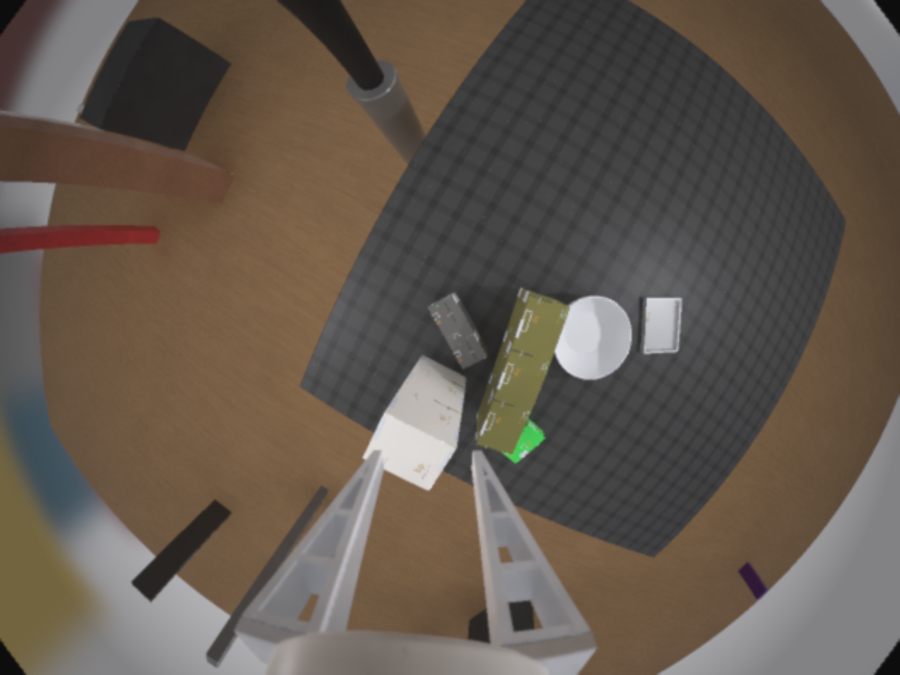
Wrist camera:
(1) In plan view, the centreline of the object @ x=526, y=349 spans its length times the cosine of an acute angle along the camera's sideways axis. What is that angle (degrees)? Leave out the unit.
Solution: 73
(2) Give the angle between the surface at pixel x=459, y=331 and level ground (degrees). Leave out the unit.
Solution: 0
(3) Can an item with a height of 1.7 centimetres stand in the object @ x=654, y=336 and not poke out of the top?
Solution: no
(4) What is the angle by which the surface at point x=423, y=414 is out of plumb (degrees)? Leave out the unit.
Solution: 0
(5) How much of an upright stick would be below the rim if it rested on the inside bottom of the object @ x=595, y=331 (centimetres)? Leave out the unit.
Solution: 4.8
